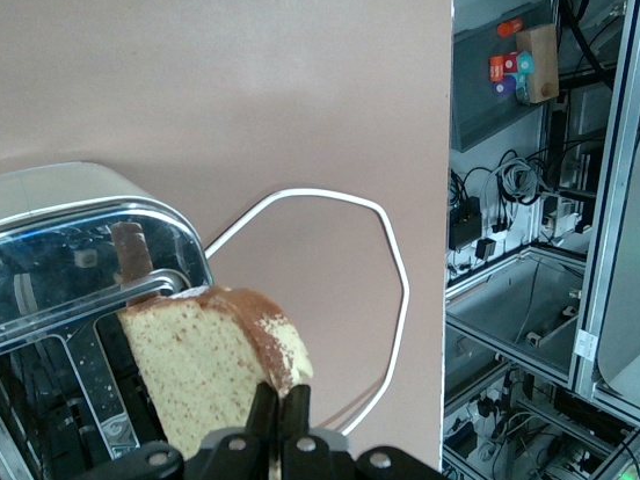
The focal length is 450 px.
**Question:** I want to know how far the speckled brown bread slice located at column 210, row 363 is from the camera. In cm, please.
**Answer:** 18

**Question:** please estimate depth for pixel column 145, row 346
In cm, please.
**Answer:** 22

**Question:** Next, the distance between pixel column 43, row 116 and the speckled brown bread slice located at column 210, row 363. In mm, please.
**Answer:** 271

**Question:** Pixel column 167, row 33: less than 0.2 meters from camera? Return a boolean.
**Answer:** False

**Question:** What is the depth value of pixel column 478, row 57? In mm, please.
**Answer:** 1539

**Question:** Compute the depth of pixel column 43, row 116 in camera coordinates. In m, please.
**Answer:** 0.34

